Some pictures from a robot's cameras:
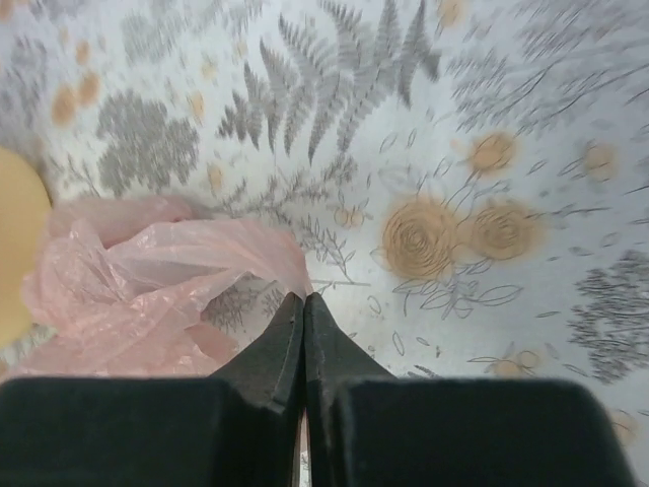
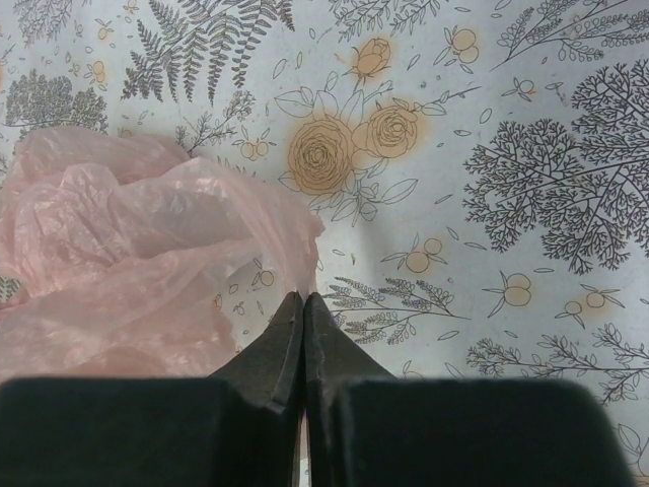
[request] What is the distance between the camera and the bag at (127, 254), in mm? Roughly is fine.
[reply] 213
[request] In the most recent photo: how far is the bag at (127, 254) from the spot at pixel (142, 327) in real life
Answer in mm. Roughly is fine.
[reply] 38
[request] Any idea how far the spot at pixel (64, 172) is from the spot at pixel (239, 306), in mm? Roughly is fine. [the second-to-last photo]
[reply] 242
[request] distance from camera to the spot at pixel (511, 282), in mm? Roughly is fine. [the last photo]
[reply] 203
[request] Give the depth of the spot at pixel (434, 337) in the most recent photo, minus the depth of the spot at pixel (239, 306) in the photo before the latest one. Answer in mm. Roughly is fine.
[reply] -75
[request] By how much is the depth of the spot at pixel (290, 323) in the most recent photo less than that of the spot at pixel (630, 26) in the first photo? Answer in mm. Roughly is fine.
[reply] 84
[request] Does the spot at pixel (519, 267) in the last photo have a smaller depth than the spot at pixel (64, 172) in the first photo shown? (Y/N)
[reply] Y
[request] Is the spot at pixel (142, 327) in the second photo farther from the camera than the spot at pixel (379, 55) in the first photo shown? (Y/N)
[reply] N
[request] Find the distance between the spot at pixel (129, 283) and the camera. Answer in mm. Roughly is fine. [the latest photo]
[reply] 202
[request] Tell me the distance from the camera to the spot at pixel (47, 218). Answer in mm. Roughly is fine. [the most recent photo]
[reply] 219
